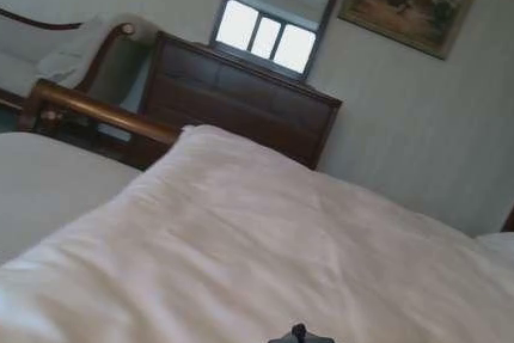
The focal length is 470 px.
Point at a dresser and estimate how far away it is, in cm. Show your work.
Position in the image: (200, 85)
Edge pixels: (148, 73), (329, 132)
Apparent span = sqrt((329 - 148)**2 + (132 - 73)**2) = 190 px
Actual span ~ 112.7 cm
Depth = focal length * actual span / apparent span = 470 * 112.7 / 190 = 278.8 cm
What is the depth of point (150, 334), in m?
0.329
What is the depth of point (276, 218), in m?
0.721
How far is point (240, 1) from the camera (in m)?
3.060
